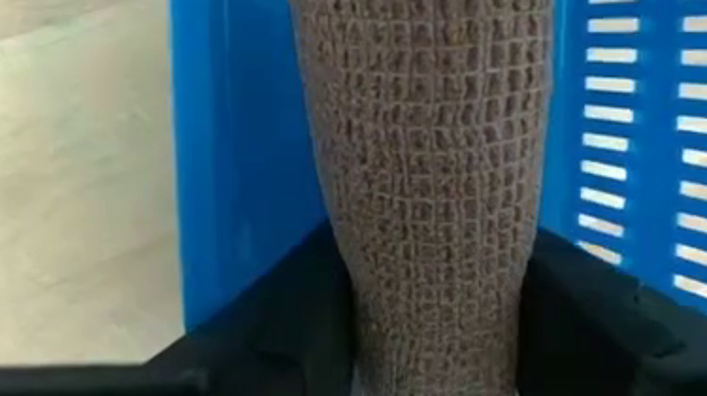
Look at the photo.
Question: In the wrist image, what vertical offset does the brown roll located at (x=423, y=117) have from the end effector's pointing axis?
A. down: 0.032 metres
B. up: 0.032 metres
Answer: B. up: 0.032 metres

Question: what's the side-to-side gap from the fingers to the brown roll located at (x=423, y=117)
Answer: Left: 0.004 metres

